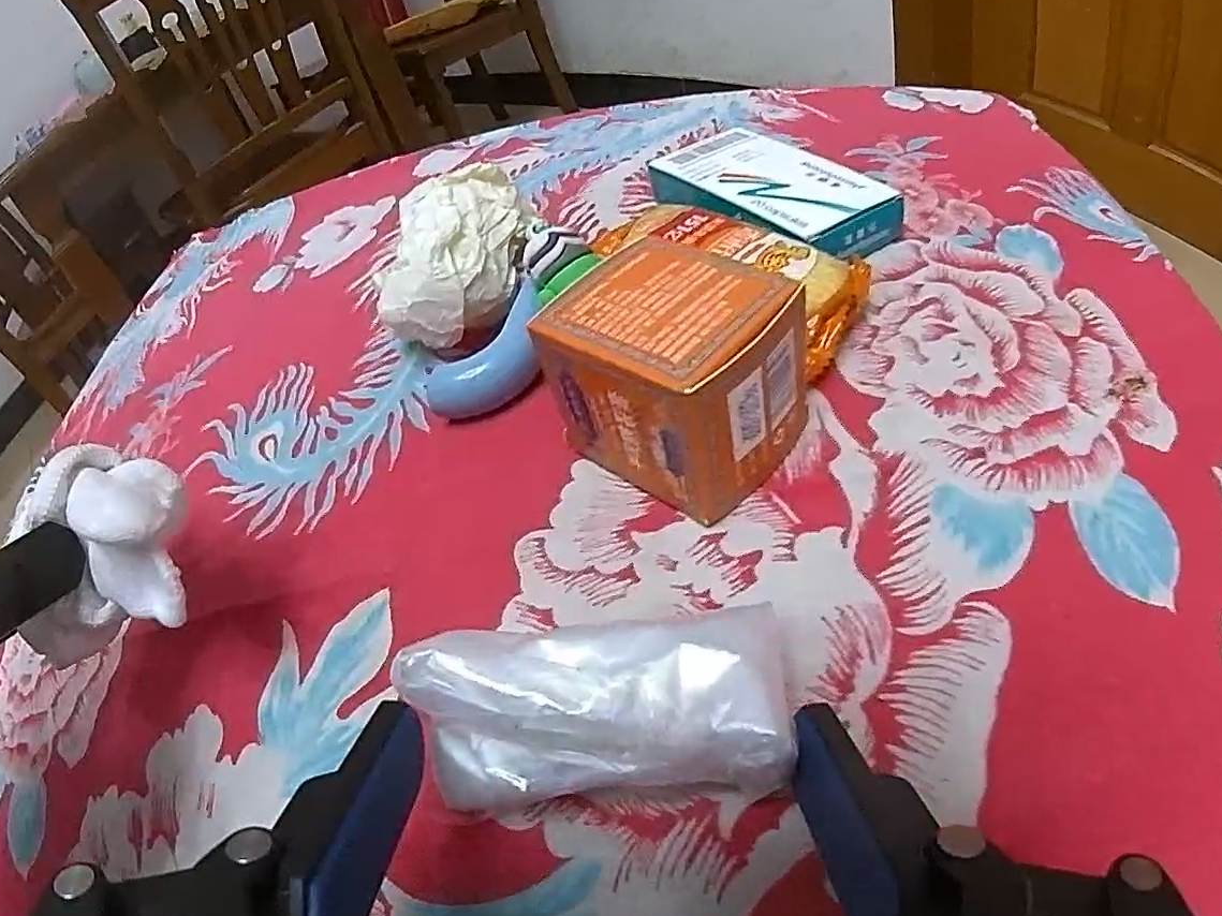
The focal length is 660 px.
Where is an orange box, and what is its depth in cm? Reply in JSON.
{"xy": [674, 352], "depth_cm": 12.7}
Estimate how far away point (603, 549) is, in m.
0.160
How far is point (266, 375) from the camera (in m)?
0.243
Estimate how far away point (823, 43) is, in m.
1.071
